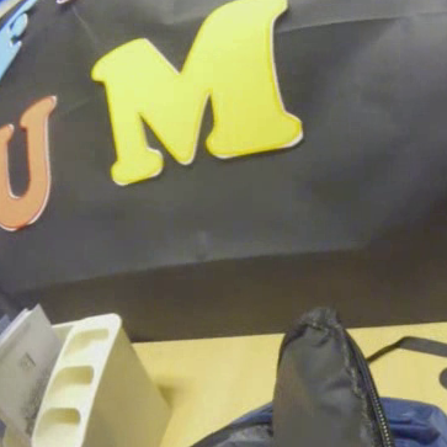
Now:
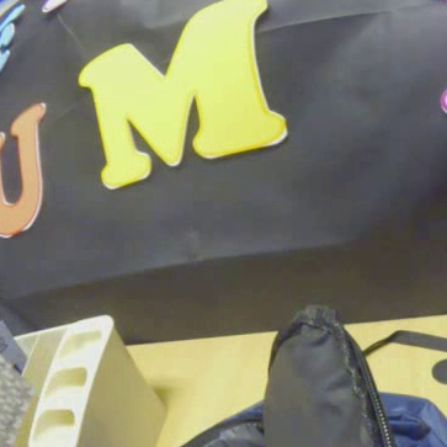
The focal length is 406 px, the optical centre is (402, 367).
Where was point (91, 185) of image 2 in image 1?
[101, 181]
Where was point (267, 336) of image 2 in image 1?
[275, 338]
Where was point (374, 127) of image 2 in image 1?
[391, 133]
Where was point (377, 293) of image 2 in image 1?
[386, 299]
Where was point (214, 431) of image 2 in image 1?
[224, 433]
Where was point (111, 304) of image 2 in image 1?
[118, 302]
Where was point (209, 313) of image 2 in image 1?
[217, 313]
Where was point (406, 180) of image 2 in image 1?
[420, 187]
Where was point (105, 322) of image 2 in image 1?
[112, 320]
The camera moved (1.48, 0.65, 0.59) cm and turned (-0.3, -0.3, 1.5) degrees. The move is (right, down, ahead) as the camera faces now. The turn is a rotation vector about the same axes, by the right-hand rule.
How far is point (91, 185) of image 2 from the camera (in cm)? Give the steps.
Match in image 1: (101, 181)
Lens distortion: too large to triangulate
Estimated depth ≈ 48.2 cm
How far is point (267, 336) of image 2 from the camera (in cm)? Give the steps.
Match in image 1: (275, 338)
Lens distortion: too large to triangulate
Estimated depth ≈ 73.2 cm
